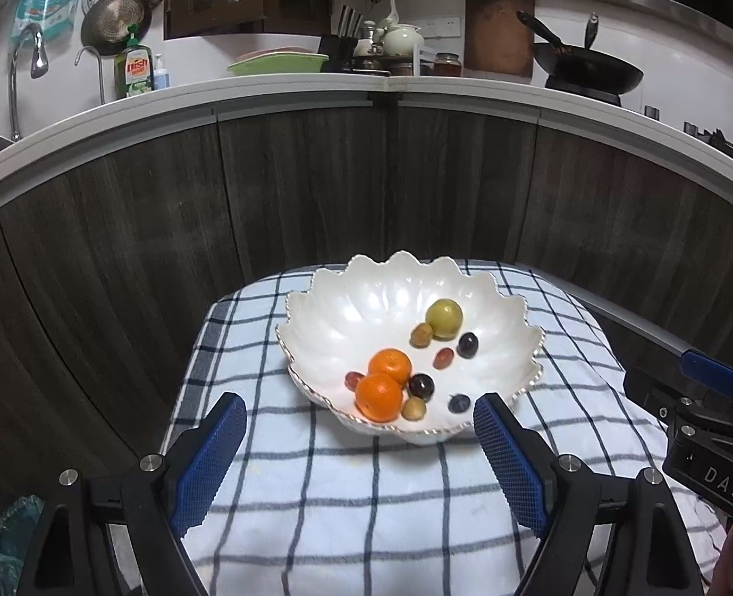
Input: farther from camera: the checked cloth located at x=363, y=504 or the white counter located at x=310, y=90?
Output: The white counter.
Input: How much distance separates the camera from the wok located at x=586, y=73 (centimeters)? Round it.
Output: 50 cm.
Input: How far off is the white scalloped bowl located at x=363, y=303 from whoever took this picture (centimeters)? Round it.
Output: 43 cm.
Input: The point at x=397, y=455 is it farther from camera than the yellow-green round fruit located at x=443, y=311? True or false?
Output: False.
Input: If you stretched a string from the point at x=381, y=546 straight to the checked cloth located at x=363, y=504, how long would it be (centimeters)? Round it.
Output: 4 cm.
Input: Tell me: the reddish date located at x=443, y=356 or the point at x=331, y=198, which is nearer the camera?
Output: The reddish date located at x=443, y=356.
